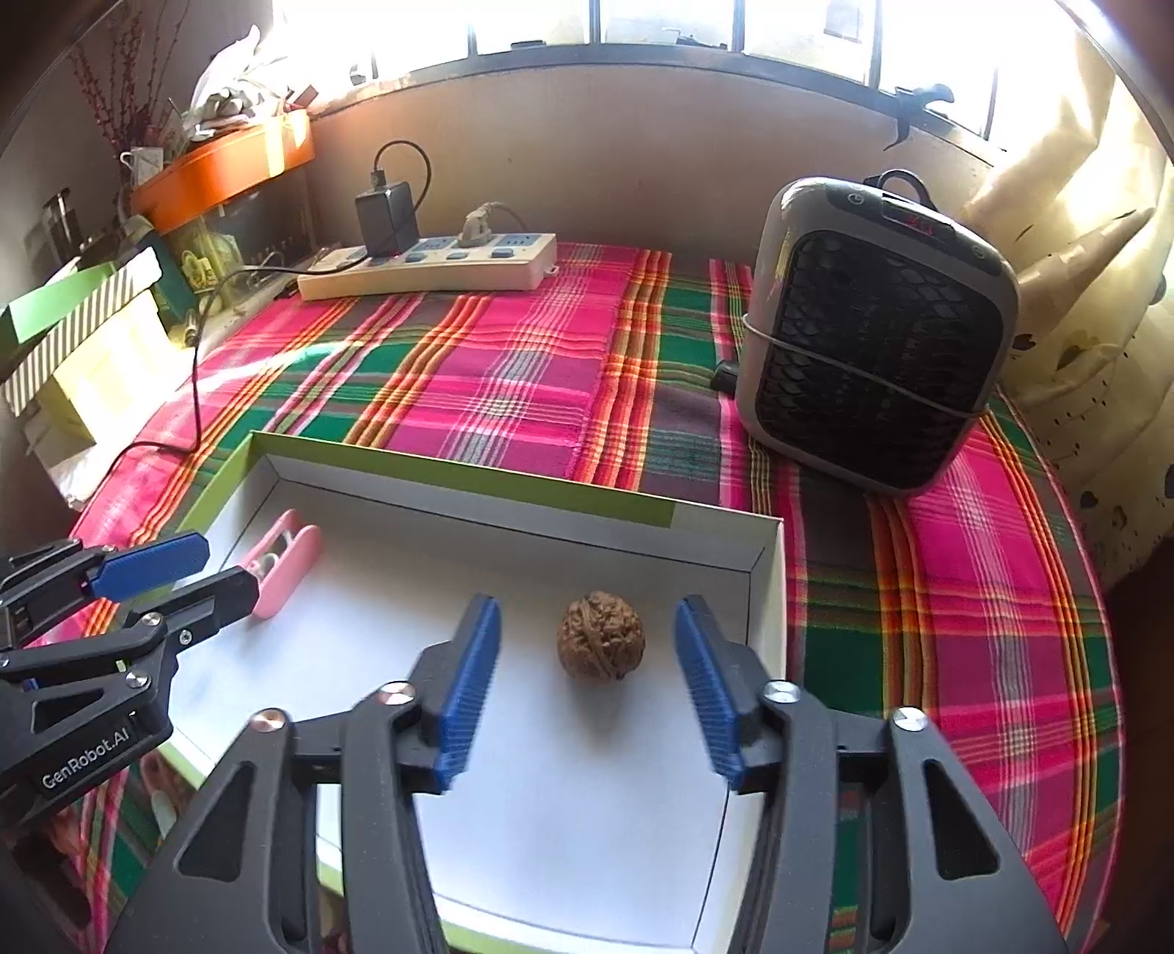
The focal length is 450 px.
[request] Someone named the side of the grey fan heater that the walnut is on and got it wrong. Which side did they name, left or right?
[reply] right
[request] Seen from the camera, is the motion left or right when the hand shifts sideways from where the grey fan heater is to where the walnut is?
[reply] left
